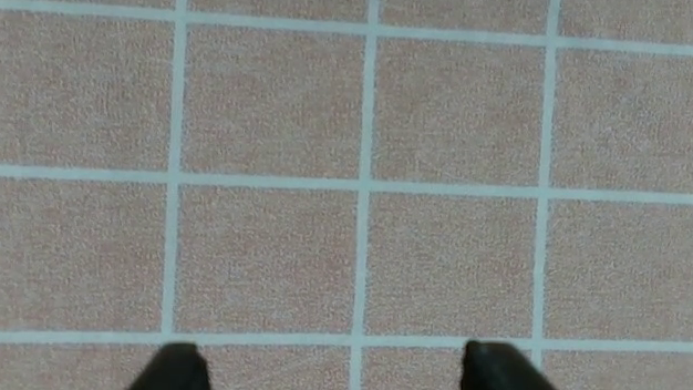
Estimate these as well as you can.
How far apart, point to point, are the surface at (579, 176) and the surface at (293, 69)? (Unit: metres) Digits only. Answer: 0.080
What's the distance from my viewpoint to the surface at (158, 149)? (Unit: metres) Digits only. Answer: 0.239
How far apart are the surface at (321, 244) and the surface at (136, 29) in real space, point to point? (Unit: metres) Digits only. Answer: 0.069
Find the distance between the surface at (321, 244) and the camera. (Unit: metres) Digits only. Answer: 0.249
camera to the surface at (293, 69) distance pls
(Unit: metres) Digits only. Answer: 0.246
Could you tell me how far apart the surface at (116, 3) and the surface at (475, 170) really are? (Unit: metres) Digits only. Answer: 0.098
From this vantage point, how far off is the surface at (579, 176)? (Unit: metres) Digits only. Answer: 0.263
